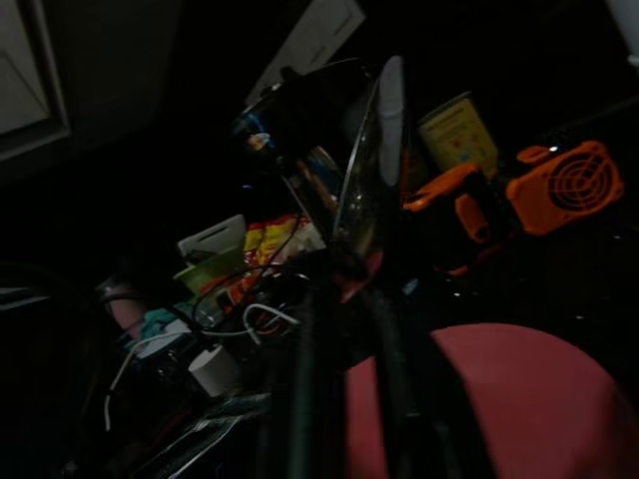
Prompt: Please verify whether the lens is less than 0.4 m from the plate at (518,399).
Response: Yes

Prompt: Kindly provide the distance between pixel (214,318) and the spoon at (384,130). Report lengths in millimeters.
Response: 621 mm

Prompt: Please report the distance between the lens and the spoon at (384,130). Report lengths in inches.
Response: 4.4 in

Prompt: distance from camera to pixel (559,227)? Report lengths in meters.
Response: 0.336 m

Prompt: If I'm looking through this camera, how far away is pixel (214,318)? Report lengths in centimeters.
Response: 67.4 cm

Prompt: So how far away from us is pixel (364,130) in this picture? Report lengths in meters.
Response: 0.118 m

